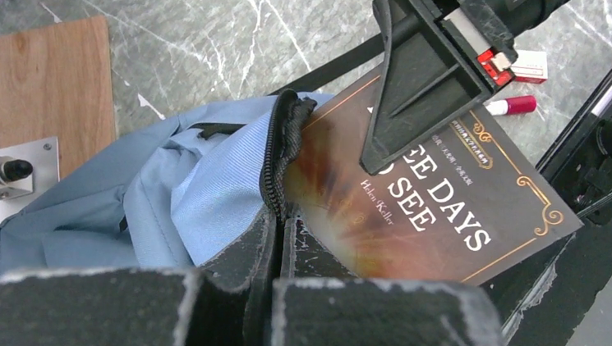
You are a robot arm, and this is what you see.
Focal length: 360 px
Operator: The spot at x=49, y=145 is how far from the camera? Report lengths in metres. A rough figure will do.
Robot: 0.43 m.
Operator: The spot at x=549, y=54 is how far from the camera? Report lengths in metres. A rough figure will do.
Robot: 0.45 m.
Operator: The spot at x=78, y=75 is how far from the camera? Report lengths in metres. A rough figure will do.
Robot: 0.45 m.
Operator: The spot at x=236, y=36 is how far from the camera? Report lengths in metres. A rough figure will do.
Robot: 0.48 m.
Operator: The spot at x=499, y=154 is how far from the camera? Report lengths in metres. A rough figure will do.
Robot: 0.21 m.
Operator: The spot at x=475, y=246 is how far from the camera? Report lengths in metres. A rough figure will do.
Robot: 0.21 m.
